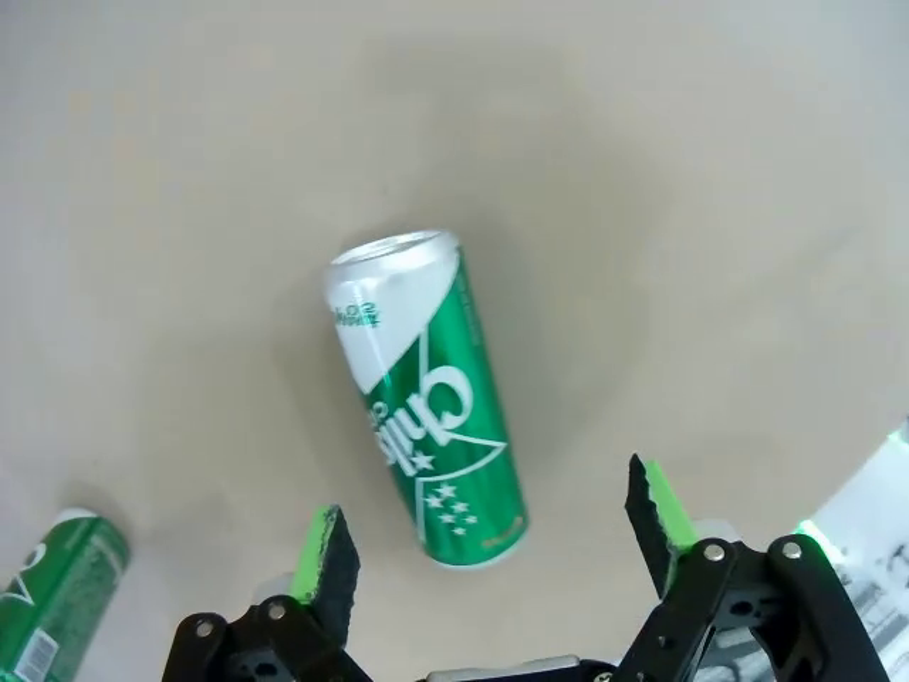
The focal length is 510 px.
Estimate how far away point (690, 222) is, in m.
0.219
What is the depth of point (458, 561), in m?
0.212
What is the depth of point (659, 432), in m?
0.256
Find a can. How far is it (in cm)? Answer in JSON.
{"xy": [399, 297], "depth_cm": 16.9}
